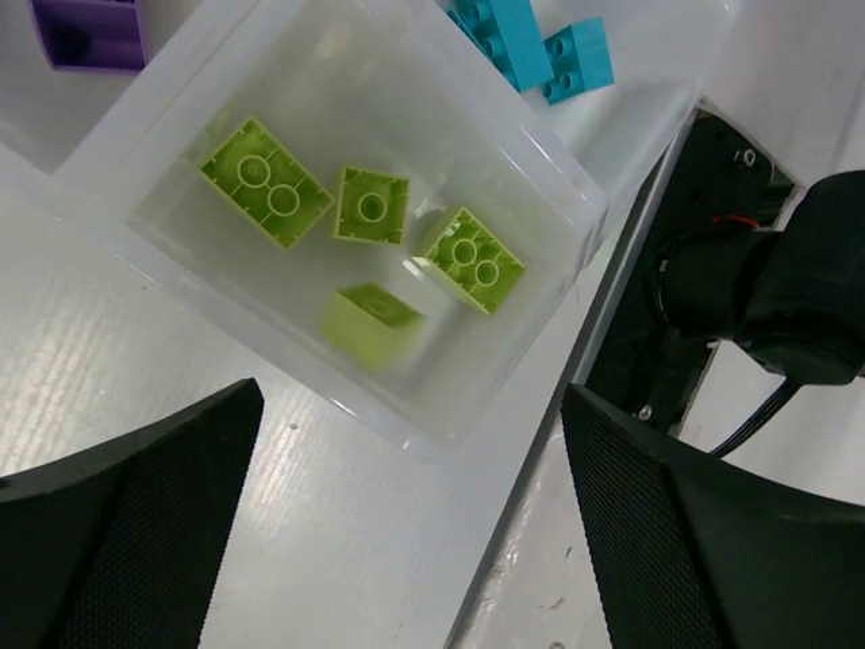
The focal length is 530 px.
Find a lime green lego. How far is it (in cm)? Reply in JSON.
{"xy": [253, 172], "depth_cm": 21.4}
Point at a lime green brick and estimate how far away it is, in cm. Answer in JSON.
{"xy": [373, 196], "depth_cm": 23.6}
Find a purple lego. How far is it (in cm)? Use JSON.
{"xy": [88, 34], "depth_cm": 18.7}
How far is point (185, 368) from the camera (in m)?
0.24
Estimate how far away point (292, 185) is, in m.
0.22
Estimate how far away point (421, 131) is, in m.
0.22
